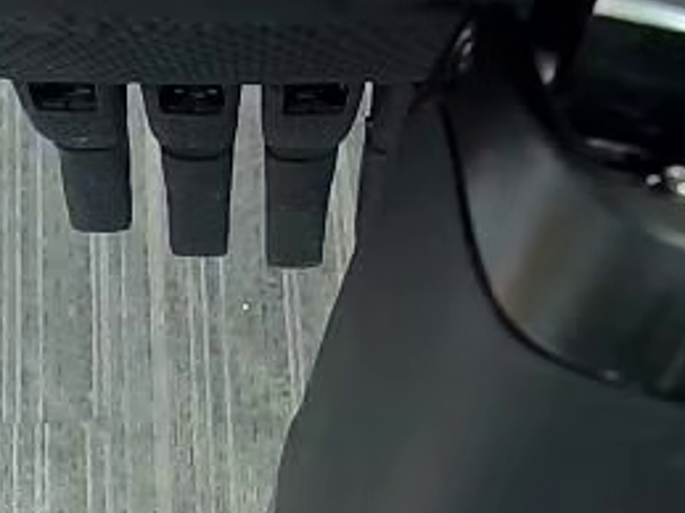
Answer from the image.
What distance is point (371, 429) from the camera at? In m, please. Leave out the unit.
0.070
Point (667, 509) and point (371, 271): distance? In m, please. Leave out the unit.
0.028
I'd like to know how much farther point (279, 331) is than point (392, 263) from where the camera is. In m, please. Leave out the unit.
0.546
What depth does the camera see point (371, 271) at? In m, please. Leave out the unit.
0.069
